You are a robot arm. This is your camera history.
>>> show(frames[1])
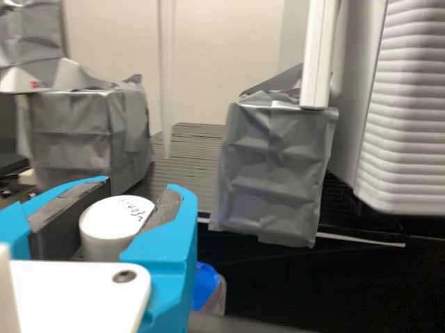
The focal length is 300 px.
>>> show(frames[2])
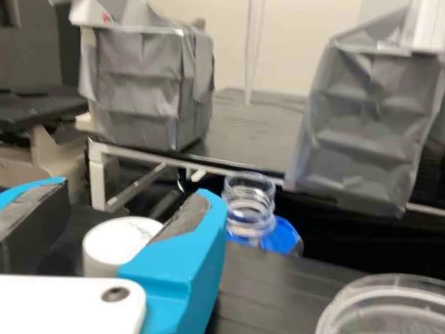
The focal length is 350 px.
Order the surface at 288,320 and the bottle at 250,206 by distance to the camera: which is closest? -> the surface at 288,320
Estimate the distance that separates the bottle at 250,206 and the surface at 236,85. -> 78.0 cm
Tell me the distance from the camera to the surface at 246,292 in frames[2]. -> 17.6 cm
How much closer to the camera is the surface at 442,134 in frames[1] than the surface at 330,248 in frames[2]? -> 28.8 cm
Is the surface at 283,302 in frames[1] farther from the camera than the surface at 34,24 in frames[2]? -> no
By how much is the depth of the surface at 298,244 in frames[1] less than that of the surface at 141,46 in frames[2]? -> 4.8 cm
